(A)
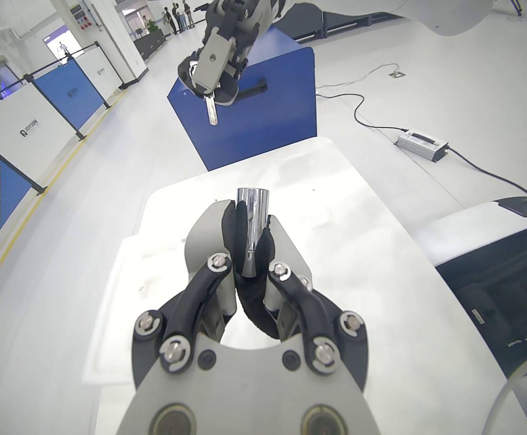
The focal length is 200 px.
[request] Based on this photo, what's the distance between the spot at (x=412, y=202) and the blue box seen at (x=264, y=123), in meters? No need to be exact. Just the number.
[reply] 0.98
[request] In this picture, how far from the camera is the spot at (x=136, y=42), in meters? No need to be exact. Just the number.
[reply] 5.11
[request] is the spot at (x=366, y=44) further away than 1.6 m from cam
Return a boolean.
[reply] True
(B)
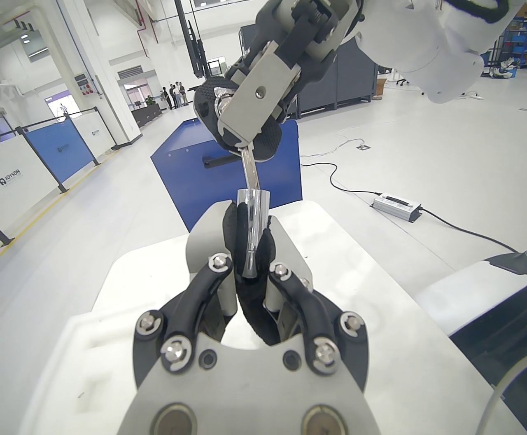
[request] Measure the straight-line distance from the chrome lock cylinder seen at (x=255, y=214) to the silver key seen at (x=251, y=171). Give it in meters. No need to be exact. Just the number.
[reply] 0.03
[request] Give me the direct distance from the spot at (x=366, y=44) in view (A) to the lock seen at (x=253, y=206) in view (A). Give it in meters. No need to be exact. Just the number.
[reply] 3.89
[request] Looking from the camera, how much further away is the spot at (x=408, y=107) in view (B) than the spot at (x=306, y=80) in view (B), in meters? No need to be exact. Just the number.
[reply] 3.16
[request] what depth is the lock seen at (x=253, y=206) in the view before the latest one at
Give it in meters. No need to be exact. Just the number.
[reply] 0.11
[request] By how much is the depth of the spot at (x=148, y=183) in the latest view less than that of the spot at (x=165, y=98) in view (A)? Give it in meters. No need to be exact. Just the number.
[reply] 0.65
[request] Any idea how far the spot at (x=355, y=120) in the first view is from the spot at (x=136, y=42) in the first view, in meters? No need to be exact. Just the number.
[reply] 6.79
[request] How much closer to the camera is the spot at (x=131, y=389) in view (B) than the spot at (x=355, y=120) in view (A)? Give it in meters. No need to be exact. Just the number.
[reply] 1.40
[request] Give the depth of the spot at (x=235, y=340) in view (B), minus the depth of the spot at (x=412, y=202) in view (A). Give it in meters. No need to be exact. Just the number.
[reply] -0.74
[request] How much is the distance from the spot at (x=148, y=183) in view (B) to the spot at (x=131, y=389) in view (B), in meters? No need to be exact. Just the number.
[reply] 2.96
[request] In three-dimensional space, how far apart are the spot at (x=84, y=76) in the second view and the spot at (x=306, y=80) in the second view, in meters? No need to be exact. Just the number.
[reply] 6.60
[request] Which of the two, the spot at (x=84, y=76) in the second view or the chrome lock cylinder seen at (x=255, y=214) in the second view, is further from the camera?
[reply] spot at (x=84, y=76) in the second view
